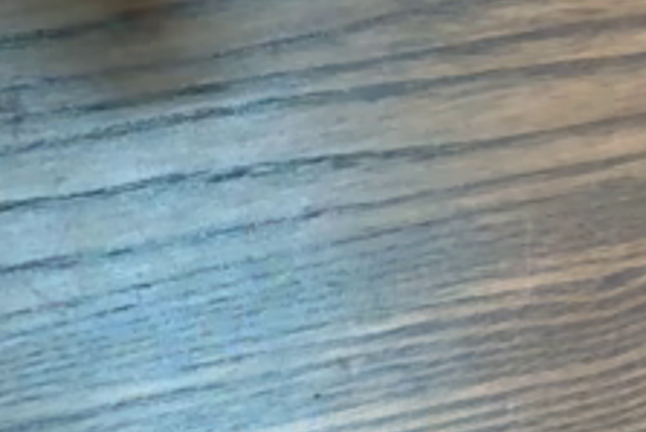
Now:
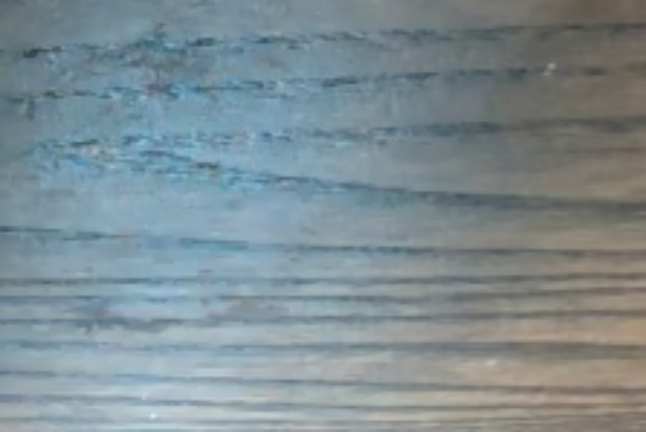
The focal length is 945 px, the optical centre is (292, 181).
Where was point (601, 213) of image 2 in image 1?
out of view
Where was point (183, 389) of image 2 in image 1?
out of view
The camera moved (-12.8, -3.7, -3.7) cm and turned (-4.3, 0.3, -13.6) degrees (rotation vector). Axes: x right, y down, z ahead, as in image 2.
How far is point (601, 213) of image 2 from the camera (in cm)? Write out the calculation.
In image 1: out of view, so can't triangulate
Depth ~ 13.1 cm
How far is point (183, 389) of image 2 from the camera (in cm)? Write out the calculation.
In image 1: out of view, so can't triangulate
Depth ~ 14.9 cm
